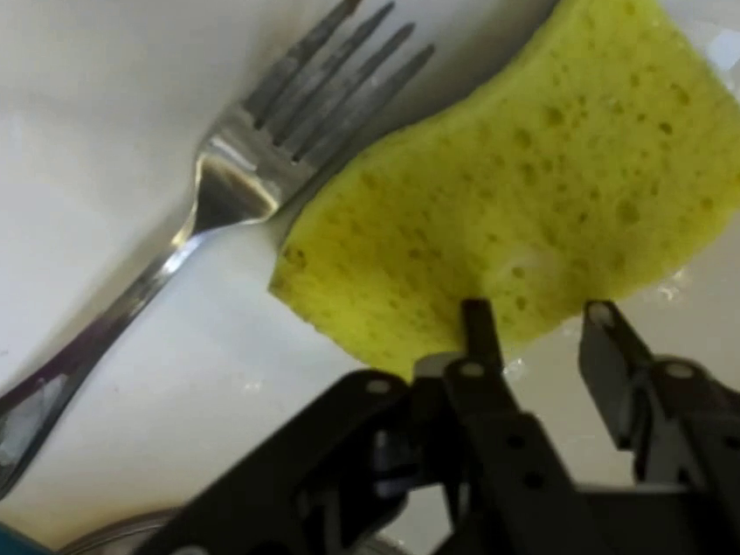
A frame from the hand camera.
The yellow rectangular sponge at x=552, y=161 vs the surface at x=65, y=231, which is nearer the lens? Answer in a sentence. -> It looks like the yellow rectangular sponge at x=552, y=161 is nearer.
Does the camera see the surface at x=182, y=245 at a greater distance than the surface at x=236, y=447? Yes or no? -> No
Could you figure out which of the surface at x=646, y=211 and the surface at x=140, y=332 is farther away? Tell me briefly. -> Probably the surface at x=140, y=332.
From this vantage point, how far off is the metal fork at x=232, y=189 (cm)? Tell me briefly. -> About 17.3 cm from the camera.
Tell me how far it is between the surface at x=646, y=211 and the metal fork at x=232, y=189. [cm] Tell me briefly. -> Looks like 10.7 cm.
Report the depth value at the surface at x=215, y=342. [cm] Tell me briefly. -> Close to 19.8 cm.
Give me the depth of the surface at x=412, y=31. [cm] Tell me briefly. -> Somewhere near 15.8 cm.
